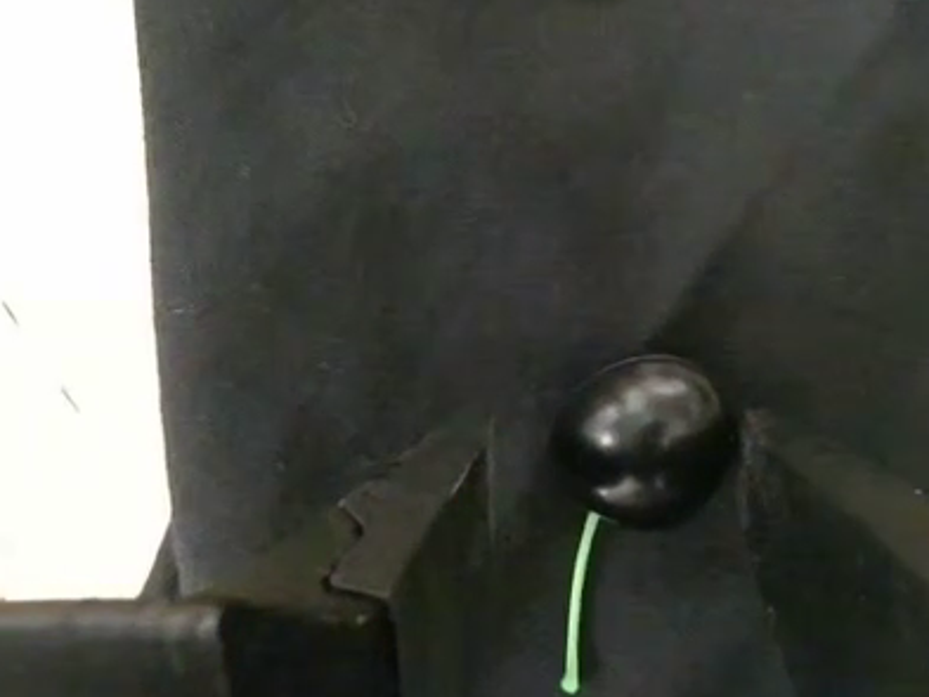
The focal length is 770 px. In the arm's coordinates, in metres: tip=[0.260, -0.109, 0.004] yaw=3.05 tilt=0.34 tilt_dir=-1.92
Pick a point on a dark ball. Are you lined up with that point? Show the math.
Dark ball: at (707, 452)
Where the gripper would land: (629, 451)
Gap right in the picture ≈ 0.010 m
Gap up in the picture ≈ 0.001 m
Picture right, in the arm's axes = (cos(yaw), sin(yaw)) = (cos(3.05), sin(3.05)) = (-0.996, 0.091)
Picture up, in the arm's axes = (-sin(yaw), cos(yaw)) = (-0.091, -0.996)
Move = gap right × picture right + gap up × picture up = 0.010 × (-0.996, 0.091) + 0.001 × (-0.091, -0.996) = (-0.010, 0.000) m
Goal = tip + move = (0.260, -0.109) + (-0.010, 0.000) = (0.250, -0.109) m
Distance to move = √((-0.010)² + 0.000²) = 0.010 m
Lined up (within 0.02 m)? 0.010 < 0.02, so yes
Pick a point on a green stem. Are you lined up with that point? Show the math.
Green stem: at (577, 589)
Where the gripper would land: (629, 451)
Gap right in the picture ≈ -0.007 m
Gap up in the picture ≈ -0.024 m
Picture right, in the arm's axes = (cos(yaw), sin(yaw)) = (cos(3.05), sin(3.05)) = (-0.996, 0.091)
Picture up, in the arm's axes = (-sin(yaw), cos(yaw)) = (-0.091, -0.996)
Move = gap right × picture right + gap up × picture up = -0.007 × (-0.996, 0.091) + (-0.024) × (-0.091, -0.996) = (0.009, 0.023) m
Goal = tip + move = (0.260, -0.109) + (0.009, 0.023) = (0.269, -0.086) m
Distance to move = √(0.009² + 0.023²) = 0.025 m
Lined up (within 0.02 m)? 0.025 ≥ 0.02, so no
